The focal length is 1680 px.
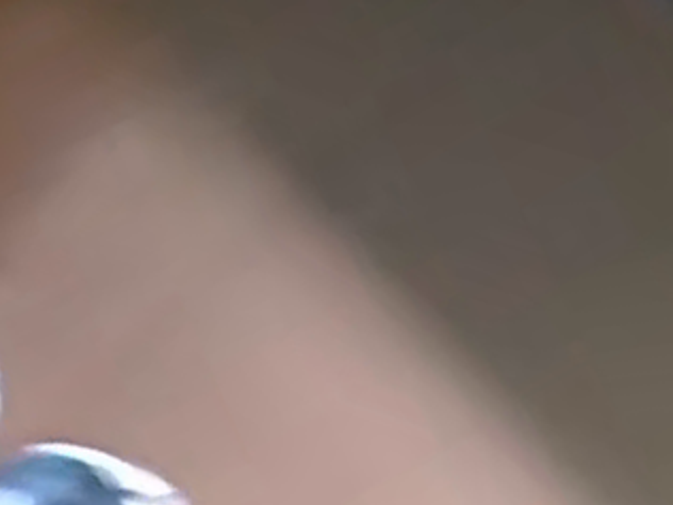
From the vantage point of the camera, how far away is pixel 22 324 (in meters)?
0.644

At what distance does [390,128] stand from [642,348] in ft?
0.423

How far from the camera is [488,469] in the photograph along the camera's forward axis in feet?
2.188

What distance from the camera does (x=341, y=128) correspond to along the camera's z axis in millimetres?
654

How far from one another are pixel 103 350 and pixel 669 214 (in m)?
0.224

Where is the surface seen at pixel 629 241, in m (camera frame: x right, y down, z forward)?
(0.112, -0.004, 0.656)

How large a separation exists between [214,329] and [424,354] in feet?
0.276

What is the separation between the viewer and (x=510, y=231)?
661 millimetres

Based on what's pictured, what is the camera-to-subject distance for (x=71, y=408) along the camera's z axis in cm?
64.9

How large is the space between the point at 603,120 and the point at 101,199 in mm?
195

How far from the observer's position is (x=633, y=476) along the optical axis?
661mm

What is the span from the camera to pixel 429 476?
66.7cm

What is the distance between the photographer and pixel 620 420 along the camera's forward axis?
0.662 meters

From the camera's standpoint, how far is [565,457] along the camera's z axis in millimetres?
665

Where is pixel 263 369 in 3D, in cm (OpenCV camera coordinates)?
(-2.9, 4.6, 66.3)

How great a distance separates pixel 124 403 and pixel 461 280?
0.461 feet

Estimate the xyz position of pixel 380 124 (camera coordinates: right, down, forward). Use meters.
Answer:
(0.017, -0.049, 0.653)

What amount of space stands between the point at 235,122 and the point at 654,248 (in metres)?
0.168
